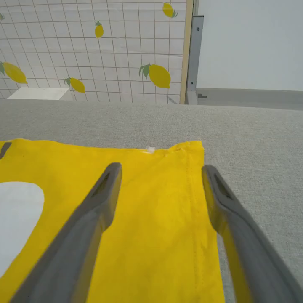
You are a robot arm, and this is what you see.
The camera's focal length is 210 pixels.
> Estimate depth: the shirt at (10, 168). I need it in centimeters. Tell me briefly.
20.9 cm or so.
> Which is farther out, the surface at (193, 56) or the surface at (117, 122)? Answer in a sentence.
I think the surface at (193, 56).
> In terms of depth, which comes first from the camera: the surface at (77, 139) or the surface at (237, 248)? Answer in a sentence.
The surface at (237, 248) is closest.
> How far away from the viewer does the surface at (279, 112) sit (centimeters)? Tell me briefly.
31.7 cm, roughly.
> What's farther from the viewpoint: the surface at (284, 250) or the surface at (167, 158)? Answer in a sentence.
That would be the surface at (167, 158).
